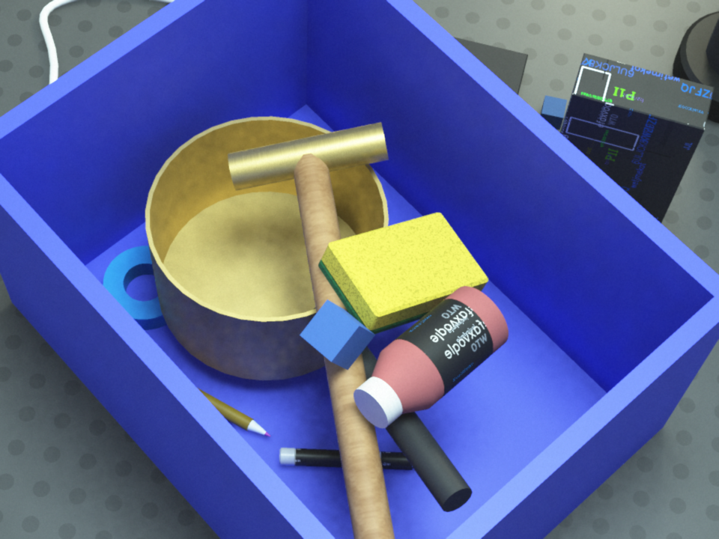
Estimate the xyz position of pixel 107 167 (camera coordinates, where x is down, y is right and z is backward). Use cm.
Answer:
(-7.3, -18.0, -104.0)

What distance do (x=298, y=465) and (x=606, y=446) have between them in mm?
239

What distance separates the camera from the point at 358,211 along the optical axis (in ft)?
3.599

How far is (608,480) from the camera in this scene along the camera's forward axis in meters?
1.064

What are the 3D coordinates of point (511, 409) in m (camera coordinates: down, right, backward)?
(0.104, 0.113, -1.083)

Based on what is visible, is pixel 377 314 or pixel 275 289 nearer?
pixel 377 314

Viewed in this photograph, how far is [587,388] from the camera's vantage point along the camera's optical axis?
1.093 meters

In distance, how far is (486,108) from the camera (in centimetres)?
96.6

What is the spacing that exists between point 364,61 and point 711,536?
42.5 cm

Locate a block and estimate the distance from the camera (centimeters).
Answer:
(553, 111), 118.7 centimeters

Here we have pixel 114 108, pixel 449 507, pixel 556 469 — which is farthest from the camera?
pixel 114 108

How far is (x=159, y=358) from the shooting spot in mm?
855

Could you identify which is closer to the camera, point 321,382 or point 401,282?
point 401,282

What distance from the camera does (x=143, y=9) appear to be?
123.9 cm

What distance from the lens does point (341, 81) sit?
1117 mm

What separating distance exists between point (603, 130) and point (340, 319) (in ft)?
0.824

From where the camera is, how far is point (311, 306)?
1089mm

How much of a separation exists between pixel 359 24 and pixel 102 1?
0.306 meters

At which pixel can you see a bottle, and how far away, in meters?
(432, 356), 0.904 meters
